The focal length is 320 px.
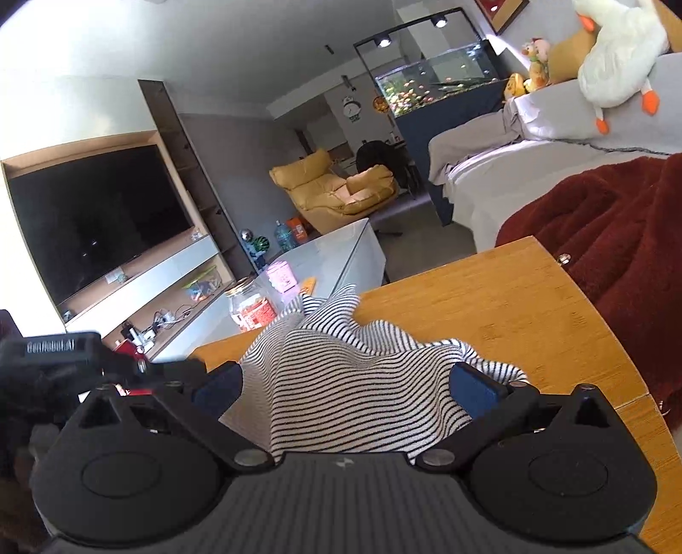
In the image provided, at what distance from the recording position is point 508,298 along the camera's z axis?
0.838 ft

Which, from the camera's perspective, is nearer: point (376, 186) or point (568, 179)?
point (568, 179)

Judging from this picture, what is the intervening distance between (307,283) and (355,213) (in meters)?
1.38

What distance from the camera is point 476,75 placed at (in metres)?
1.87

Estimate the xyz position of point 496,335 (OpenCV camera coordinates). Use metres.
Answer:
(0.116, 0.035, 0.223)

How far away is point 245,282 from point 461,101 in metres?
1.99

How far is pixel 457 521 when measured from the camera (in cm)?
3.9

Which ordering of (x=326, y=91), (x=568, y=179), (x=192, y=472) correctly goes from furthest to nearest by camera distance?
(x=326, y=91), (x=568, y=179), (x=192, y=472)

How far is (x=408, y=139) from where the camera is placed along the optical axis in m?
2.05

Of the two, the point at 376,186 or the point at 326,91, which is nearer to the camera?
the point at 376,186

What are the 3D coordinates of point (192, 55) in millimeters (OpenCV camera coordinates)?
(-1673, -2569, 2480)

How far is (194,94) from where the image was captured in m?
3.29

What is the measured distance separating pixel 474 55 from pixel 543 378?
2610mm

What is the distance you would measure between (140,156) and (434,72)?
2.56 metres

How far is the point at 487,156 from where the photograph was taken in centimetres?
138.3

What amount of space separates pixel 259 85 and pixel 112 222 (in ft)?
11.61

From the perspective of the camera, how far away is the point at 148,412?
0.07m

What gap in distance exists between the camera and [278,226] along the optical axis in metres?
4.29

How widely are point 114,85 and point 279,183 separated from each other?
2008mm

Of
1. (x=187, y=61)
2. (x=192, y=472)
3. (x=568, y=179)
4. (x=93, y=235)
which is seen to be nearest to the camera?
(x=192, y=472)

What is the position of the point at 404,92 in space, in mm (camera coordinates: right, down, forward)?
(437, -1447, 1987)

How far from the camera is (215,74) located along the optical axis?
3.17 metres

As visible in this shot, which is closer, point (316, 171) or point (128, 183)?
point (128, 183)
